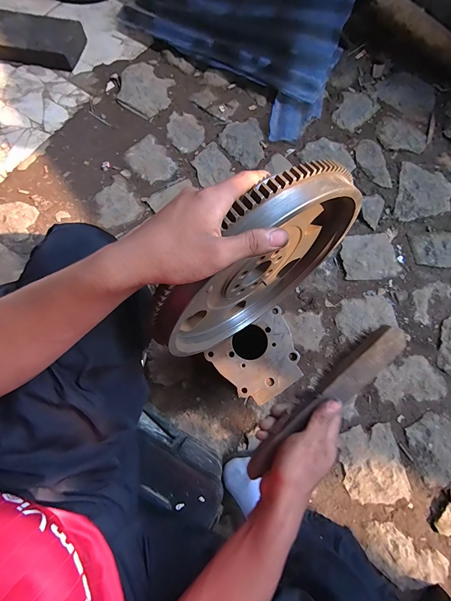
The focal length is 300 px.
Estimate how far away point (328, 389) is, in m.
0.346
